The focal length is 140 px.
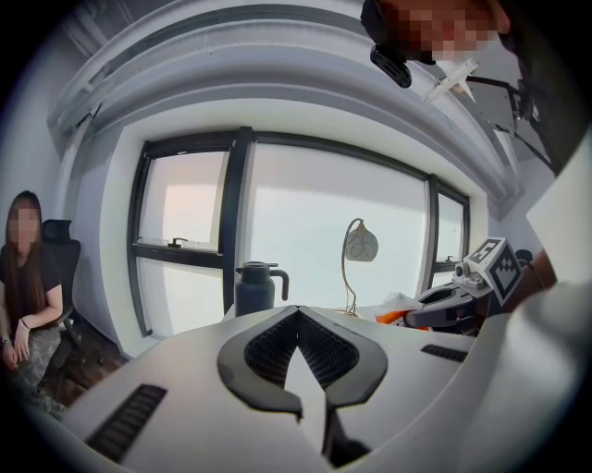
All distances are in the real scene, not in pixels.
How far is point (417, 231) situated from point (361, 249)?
109.8cm

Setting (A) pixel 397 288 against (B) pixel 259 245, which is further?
(A) pixel 397 288

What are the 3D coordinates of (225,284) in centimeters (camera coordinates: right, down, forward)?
(-44.5, 29.1, 80.2)

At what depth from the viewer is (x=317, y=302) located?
0.975 m

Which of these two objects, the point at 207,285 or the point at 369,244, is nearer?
the point at 369,244

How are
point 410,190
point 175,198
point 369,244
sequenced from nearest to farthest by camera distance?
point 369,244 → point 175,198 → point 410,190

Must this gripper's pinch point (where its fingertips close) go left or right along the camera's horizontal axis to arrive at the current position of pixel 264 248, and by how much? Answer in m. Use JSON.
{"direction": "left", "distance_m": 0.223}

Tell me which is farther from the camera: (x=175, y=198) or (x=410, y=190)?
(x=410, y=190)

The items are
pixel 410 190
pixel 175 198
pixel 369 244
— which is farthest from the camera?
pixel 410 190

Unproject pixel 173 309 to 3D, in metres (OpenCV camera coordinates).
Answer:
(-1.013, 0.590, 0.860)

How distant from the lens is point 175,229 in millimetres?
841

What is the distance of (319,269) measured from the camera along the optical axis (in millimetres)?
968

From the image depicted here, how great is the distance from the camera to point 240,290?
39.0cm

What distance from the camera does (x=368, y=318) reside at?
0.515 m

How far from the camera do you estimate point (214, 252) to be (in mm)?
821

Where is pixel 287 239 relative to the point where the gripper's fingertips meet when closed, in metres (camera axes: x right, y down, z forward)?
(-0.067, -0.041, 0.829)

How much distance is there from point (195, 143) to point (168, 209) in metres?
0.525

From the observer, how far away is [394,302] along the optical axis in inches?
6.82

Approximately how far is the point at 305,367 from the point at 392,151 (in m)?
1.359

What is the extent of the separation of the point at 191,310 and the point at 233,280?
53.7cm

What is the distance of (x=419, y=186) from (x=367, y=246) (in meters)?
1.247

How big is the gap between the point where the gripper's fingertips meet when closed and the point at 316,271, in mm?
887

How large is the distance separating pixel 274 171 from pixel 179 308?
129.9 centimetres

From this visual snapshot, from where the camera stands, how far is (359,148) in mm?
903

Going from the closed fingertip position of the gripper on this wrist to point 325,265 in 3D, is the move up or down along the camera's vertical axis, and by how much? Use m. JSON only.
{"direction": "down", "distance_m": 0.144}

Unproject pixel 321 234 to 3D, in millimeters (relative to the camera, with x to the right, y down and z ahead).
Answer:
(177, -26, 960)

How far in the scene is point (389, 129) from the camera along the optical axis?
0.637 metres
